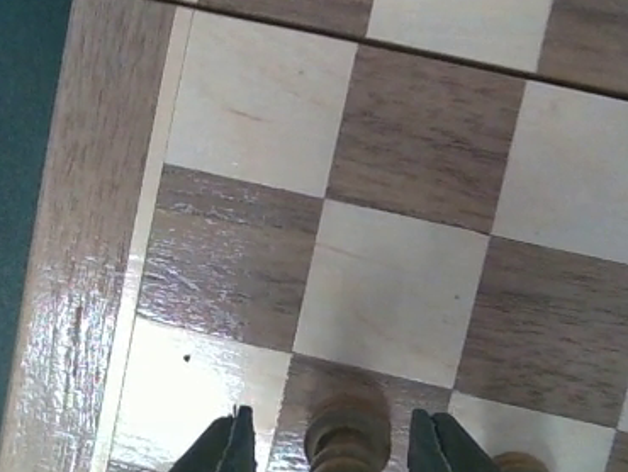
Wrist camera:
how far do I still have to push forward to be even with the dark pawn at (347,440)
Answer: 1.3 centimetres
